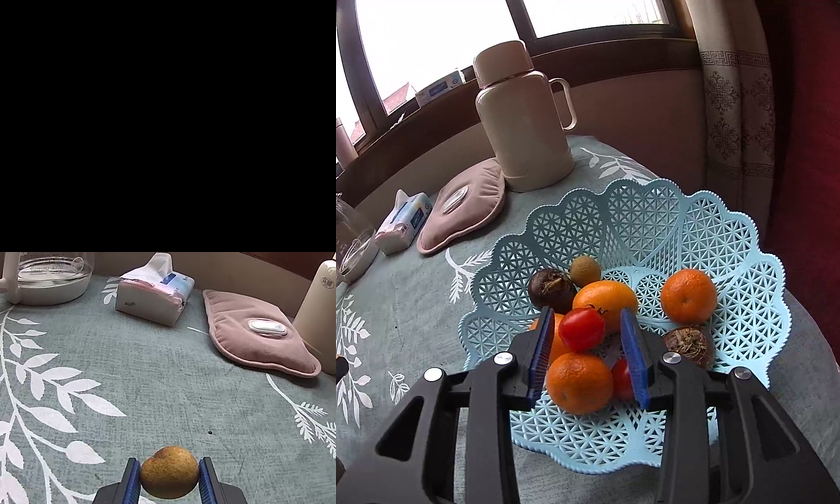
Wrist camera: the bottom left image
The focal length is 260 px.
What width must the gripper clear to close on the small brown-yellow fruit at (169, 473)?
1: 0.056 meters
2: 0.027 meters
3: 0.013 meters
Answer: 2
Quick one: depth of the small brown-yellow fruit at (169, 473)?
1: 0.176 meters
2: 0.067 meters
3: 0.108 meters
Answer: 3
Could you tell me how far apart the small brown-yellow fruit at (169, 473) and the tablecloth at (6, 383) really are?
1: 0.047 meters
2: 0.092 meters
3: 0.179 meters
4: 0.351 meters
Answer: 3
